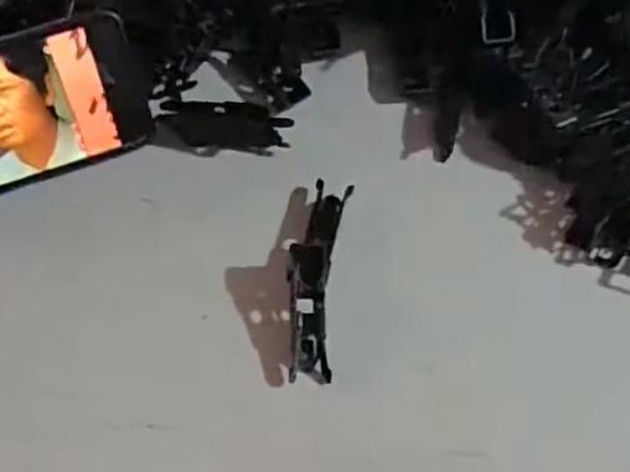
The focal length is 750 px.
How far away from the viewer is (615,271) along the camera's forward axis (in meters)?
0.403

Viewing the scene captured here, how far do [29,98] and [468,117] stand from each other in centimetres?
25.0

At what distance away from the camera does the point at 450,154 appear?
0.440 m

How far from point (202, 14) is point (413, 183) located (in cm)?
17.3

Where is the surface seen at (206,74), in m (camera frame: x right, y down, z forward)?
(-0.068, -0.101, 0.468)

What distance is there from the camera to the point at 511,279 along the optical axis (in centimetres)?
40.5

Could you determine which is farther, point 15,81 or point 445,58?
point 445,58

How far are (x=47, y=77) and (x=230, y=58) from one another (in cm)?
12.6

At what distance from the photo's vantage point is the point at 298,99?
17.79 inches

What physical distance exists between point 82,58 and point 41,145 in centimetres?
5.4

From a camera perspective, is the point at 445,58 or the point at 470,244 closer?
the point at 470,244

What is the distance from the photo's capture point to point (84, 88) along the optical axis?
0.405m

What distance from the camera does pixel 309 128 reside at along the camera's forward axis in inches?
17.30

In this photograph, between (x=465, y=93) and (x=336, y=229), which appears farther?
(x=465, y=93)

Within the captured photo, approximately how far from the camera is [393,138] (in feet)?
1.455

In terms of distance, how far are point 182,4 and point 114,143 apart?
106mm

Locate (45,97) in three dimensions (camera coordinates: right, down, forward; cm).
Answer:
(-14.6, -7.5, 39.7)

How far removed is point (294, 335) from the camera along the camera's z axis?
37.1cm

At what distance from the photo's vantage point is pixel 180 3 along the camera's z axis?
1.536 feet

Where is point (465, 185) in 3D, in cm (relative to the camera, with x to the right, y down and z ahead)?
(8.3, -2.8, 42.9)
